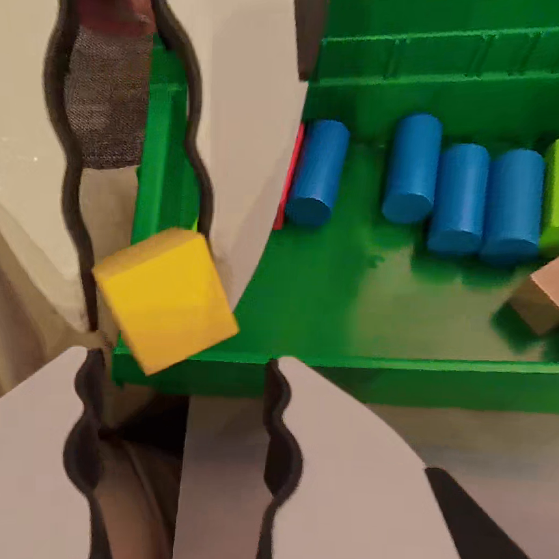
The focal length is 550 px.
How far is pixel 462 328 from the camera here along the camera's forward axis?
0.360m

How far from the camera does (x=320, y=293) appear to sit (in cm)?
36.8

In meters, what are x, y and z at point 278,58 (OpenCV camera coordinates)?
(-0.002, -0.044, 0.130)

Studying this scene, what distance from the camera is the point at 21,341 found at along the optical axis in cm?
33.9

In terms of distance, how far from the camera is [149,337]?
0.125m

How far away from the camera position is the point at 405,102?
397mm

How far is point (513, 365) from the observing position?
0.791ft

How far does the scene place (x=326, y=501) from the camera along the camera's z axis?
82 millimetres

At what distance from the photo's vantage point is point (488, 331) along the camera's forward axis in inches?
14.17

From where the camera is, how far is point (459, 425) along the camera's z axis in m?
0.331
